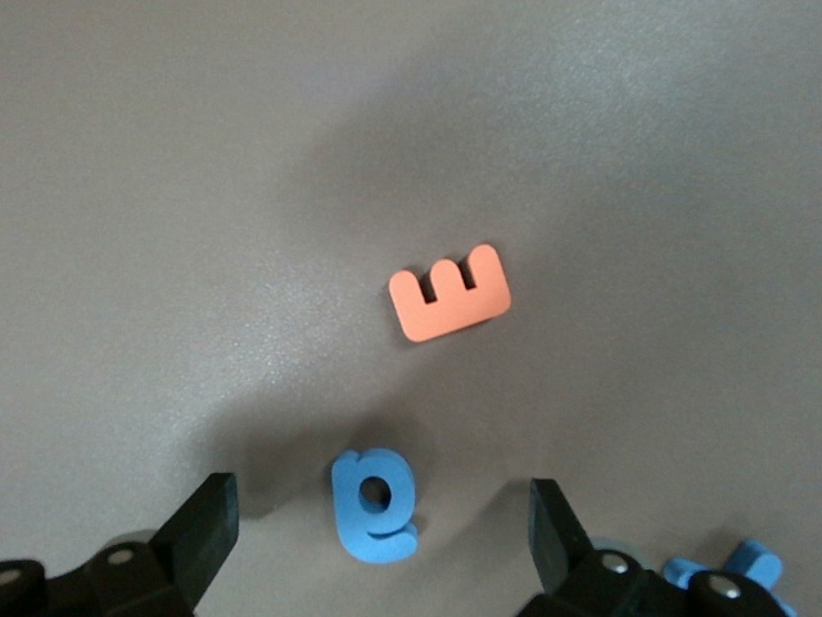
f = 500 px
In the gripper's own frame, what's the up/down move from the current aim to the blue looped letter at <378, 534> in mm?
down 3
